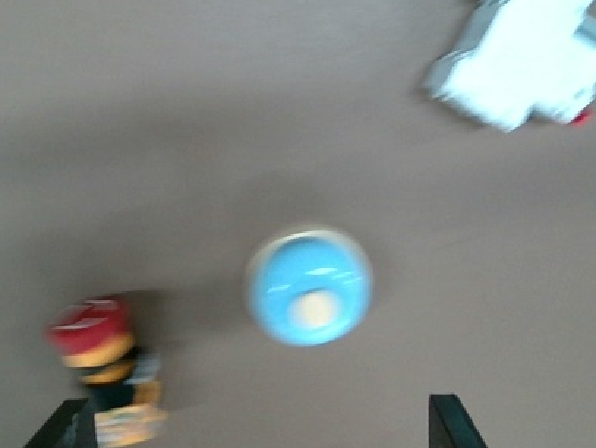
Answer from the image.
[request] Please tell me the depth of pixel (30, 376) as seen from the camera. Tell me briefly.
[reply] Relative to the camera, pixel (30, 376) sits at a depth of 33 cm.
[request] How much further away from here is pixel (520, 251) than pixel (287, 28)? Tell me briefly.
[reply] With pixel (287, 28) set to zero depth, pixel (520, 251) sits at 4 cm.
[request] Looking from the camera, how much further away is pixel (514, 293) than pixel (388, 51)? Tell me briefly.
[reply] Pixel (514, 293) is farther from the camera than pixel (388, 51) by 4 cm.
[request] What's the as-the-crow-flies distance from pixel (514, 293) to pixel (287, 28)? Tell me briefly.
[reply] The vector from pixel (514, 293) to pixel (287, 28) has a length of 20 cm.
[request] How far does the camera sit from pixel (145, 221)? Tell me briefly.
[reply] The distance between the lens and pixel (145, 221) is 31 cm.
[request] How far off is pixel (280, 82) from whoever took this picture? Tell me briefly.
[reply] Pixel (280, 82) appears at a camera distance of 29 cm.
